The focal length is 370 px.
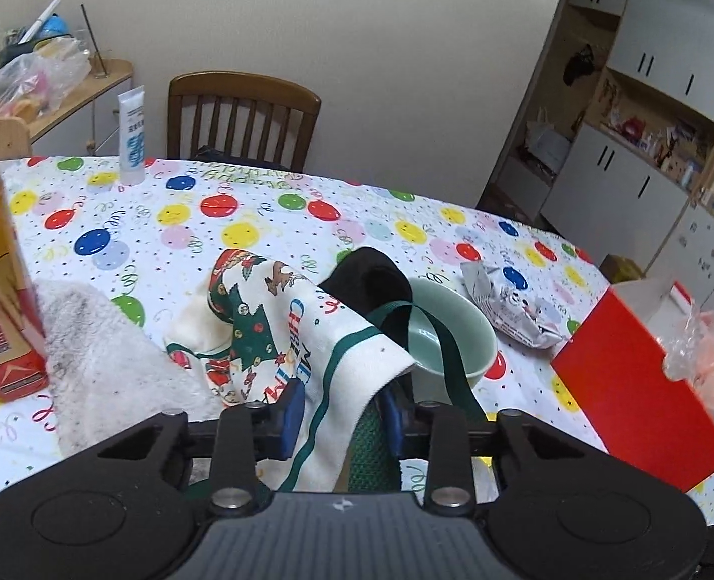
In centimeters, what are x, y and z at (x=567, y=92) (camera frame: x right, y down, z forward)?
(172.4, -159.9, 238.7)

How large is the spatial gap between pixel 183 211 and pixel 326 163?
863 mm

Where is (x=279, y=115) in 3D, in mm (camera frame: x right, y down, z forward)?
(-218, -506, 988)

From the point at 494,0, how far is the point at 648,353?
1.168m

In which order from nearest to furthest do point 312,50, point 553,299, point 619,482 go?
point 619,482
point 553,299
point 312,50

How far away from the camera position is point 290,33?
2.828ft

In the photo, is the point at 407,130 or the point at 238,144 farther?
the point at 407,130

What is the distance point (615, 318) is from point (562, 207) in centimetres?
241.0

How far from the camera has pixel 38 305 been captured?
0.180 meters

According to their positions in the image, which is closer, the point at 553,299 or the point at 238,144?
the point at 553,299

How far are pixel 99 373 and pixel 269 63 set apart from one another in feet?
3.305

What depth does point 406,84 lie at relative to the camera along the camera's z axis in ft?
3.407

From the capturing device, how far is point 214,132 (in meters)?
0.998

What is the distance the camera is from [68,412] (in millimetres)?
165

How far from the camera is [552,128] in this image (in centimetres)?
249.2

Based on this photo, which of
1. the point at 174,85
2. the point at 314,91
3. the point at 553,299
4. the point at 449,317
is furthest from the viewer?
the point at 314,91

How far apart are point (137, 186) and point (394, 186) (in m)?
0.999

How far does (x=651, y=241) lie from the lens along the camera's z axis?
1609mm

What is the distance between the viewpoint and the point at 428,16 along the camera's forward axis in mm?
891

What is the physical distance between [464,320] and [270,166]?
0.888 metres

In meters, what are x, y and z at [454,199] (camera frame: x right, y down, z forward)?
(0.368, -0.343, 1.361)

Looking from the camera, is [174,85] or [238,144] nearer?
[174,85]

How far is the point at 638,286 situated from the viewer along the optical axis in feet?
1.105
